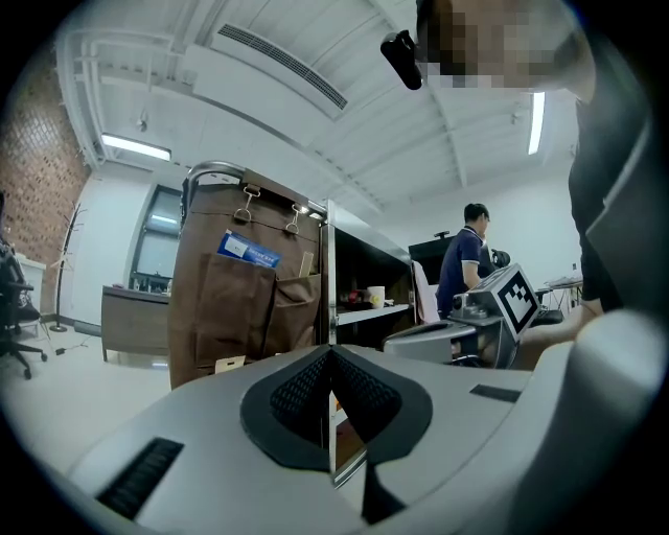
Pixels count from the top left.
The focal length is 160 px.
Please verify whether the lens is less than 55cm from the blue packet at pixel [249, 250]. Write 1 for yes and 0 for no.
1
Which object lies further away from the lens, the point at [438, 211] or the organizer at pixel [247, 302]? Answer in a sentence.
Of the point at [438, 211] and the organizer at pixel [247, 302], the more remote from the camera is the point at [438, 211].
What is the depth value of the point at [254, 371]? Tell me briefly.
The depth at the point at [254, 371] is 6.9cm.
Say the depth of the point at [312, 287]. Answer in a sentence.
The range from the camera to the point at [312, 287] is 27.8cm.
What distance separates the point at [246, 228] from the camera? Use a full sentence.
The distance from the camera to the point at [246, 228] comes out to 26.1cm.
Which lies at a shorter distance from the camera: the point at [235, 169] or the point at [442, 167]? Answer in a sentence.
Of the point at [235, 169] and the point at [442, 167], the lower depth value goes to the point at [235, 169].
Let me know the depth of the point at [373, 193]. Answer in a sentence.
The range from the camera to the point at [373, 193] is 311.2cm.
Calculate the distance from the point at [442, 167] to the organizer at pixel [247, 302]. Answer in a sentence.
A string stretched from the point at [442, 167] to the organizer at pixel [247, 302] would measure 336.6cm.
